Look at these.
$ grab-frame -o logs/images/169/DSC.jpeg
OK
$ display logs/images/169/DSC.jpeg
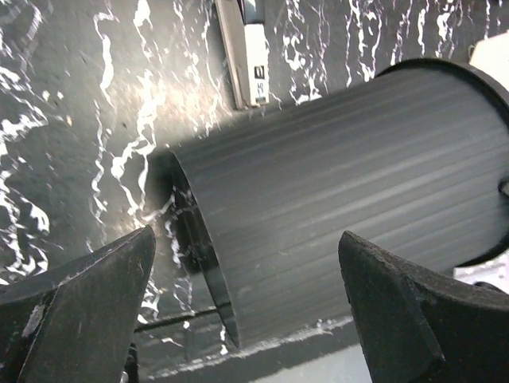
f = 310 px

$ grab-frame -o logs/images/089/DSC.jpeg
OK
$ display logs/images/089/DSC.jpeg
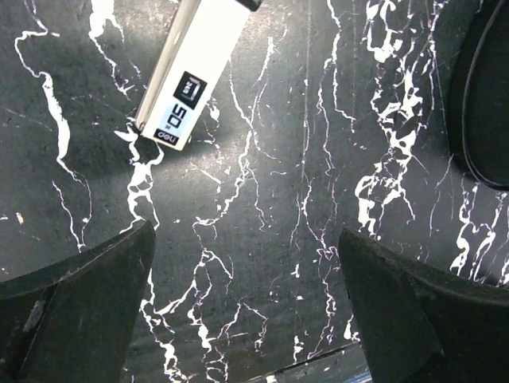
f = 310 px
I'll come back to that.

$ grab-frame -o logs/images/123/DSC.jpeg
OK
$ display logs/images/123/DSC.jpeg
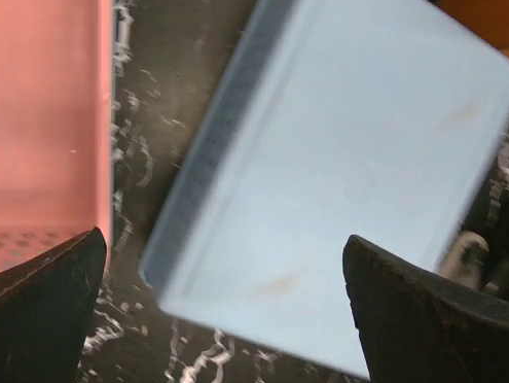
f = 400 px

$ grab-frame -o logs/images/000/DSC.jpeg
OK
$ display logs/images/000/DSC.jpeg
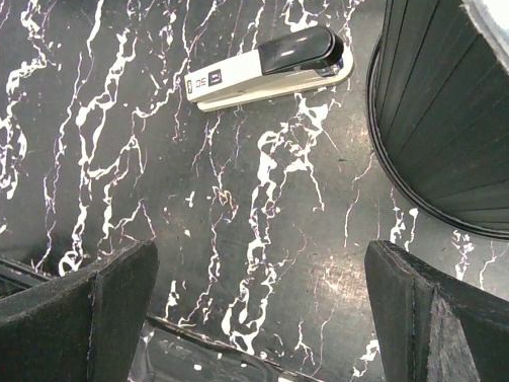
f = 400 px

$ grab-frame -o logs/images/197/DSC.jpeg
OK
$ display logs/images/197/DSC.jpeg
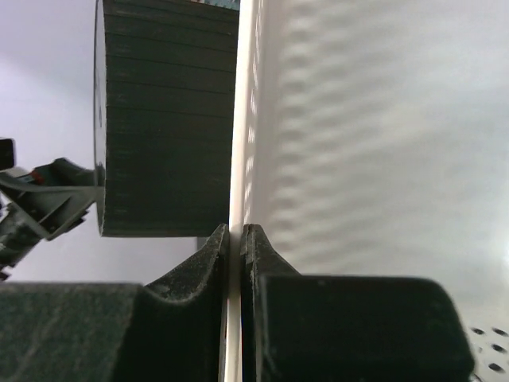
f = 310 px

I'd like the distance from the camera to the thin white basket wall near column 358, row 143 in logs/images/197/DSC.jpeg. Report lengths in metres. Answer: 0.199
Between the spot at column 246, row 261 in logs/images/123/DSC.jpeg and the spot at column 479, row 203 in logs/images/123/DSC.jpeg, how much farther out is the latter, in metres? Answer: 0.155
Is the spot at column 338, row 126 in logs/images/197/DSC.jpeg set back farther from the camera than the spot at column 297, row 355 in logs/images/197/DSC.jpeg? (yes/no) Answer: Yes
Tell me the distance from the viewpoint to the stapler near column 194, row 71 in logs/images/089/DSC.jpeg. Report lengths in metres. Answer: 0.153
